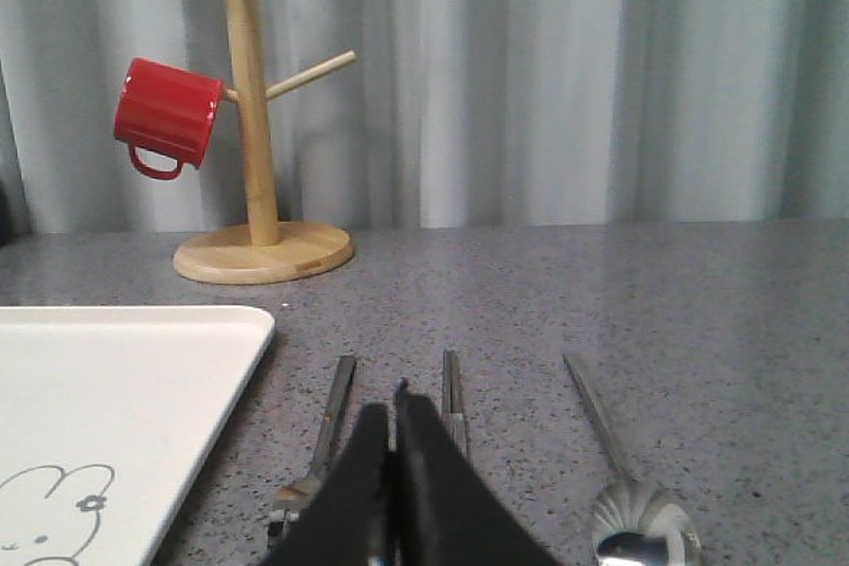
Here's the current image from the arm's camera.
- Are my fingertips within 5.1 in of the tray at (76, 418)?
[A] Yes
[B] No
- B
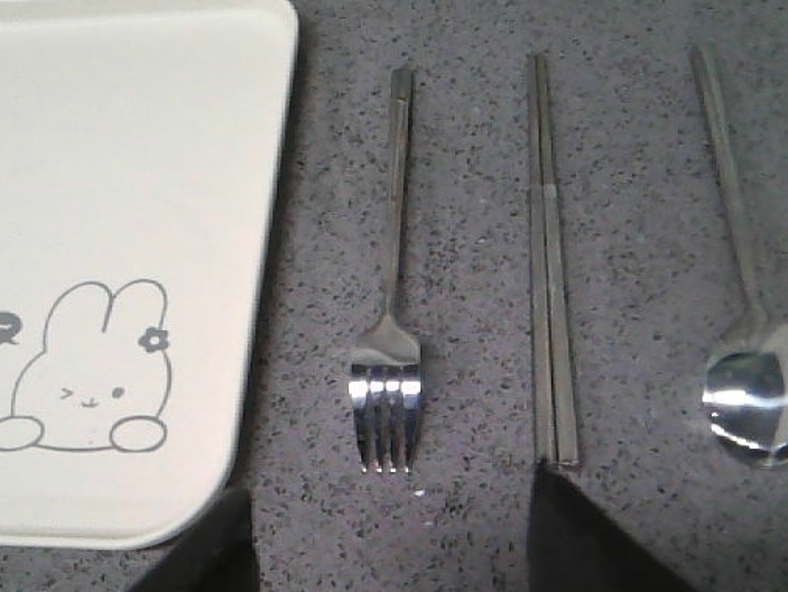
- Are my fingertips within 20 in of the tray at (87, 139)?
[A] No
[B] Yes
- B
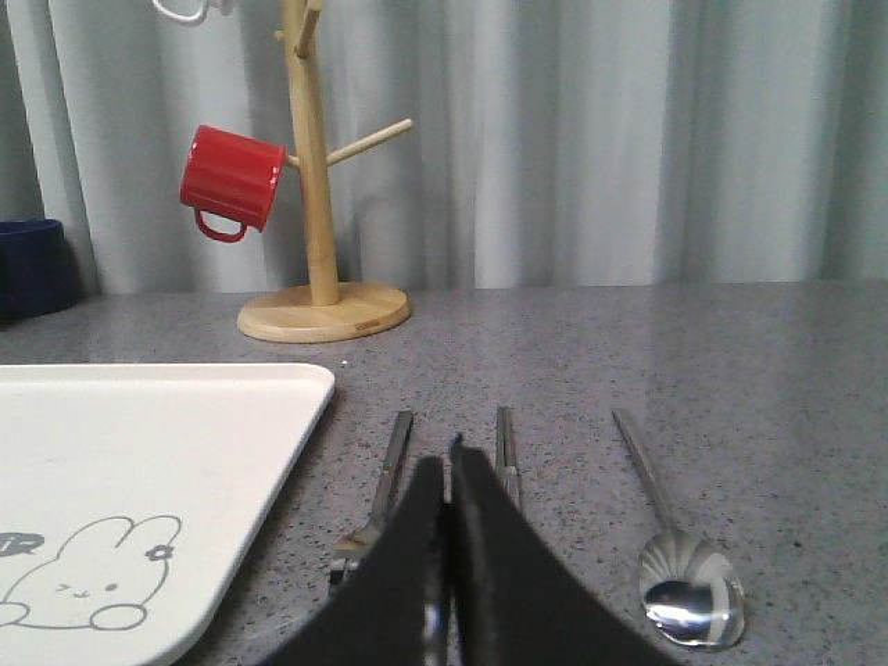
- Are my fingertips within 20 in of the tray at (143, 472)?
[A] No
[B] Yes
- B
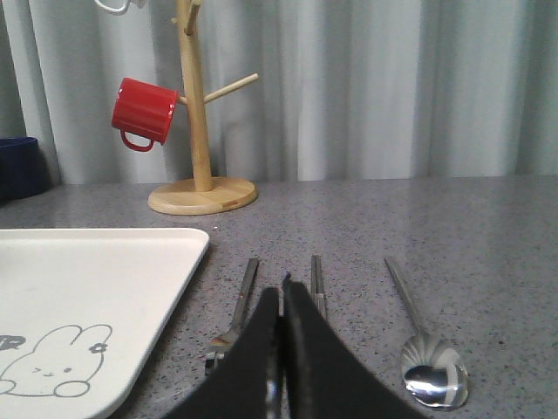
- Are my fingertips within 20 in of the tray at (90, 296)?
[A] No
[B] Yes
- B
